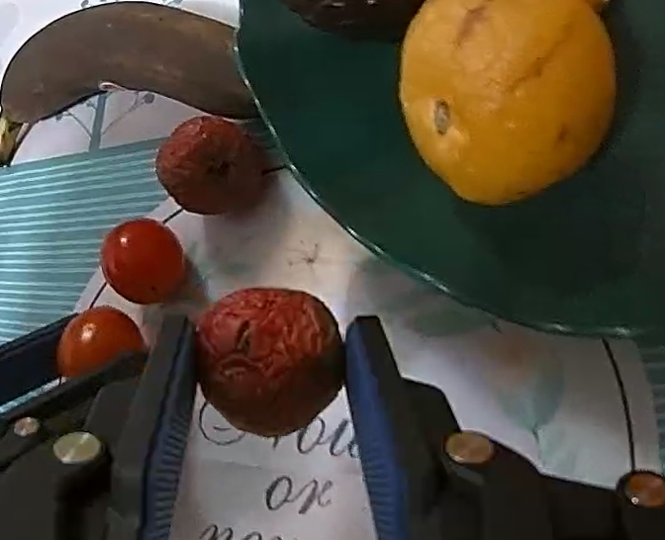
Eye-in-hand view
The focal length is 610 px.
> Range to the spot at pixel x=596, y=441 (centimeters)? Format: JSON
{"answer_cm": 14.0}
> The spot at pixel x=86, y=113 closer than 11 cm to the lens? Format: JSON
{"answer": false}
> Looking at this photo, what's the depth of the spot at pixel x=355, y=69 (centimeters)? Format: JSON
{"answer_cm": 17.4}
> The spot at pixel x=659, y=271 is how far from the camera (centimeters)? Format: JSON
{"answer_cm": 12.8}
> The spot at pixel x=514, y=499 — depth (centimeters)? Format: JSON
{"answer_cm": 7.4}
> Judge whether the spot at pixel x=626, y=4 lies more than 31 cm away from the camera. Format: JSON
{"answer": false}
